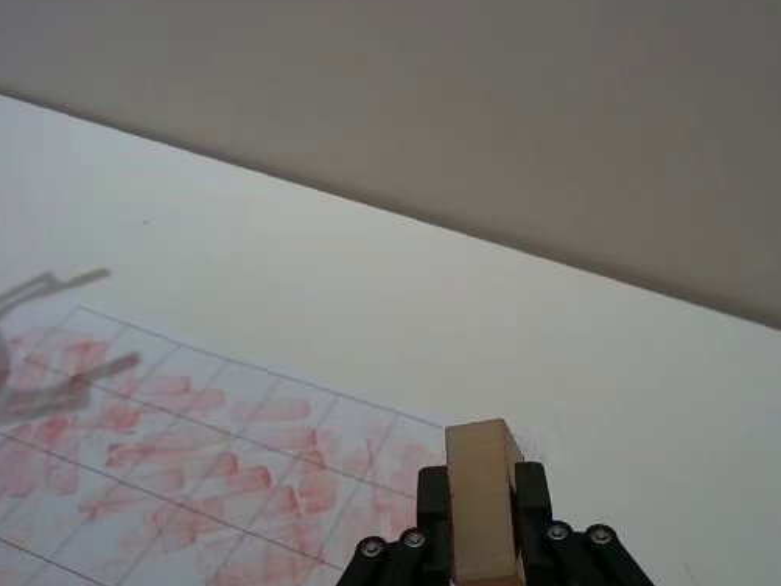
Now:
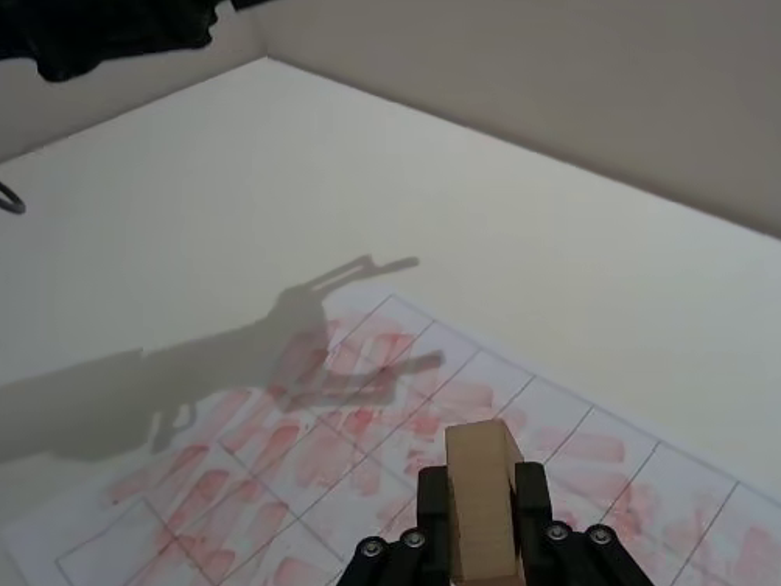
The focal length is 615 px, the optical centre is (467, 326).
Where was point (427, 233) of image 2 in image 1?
[114, 245]
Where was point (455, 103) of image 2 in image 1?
[136, 118]
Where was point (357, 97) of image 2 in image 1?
[23, 111]
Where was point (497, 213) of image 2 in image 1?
[185, 222]
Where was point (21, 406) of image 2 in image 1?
out of view
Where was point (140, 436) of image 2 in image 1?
out of view
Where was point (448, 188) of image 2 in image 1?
[135, 201]
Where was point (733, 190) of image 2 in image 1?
[390, 190]
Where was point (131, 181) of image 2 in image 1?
out of view
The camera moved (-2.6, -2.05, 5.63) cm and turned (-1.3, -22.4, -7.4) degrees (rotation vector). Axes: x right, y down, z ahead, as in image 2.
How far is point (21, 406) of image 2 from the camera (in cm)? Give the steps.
Match in image 1: out of view, so can't triangulate
Estimated depth ≈ 35.4 cm
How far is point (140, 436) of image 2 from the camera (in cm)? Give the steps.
Match in image 1: out of view, so can't triangulate
Estimated depth ≈ 31.5 cm
